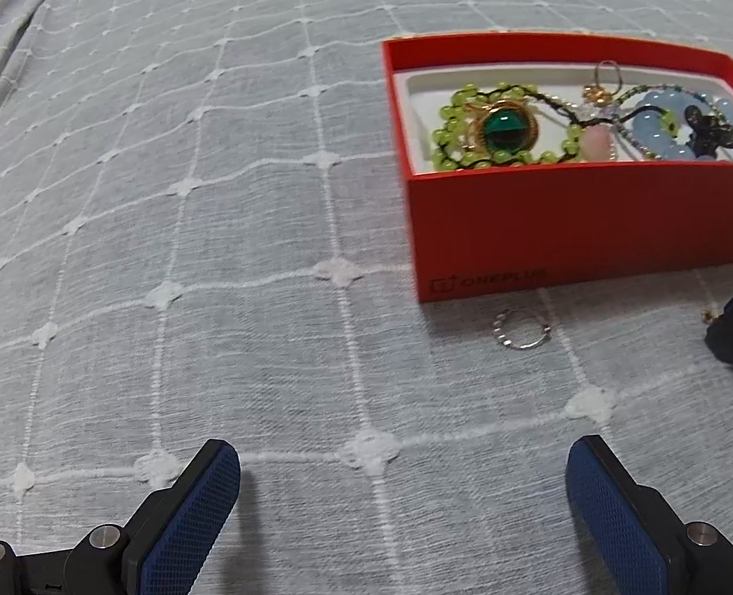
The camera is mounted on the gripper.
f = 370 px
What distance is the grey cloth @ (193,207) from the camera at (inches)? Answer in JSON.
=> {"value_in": 7.4}
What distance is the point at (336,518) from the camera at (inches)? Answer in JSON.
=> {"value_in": 4.4}
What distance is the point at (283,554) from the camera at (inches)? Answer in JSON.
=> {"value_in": 4.2}
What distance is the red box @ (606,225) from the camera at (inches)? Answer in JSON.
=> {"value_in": 4.8}
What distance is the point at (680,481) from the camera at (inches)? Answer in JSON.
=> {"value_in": 3.9}
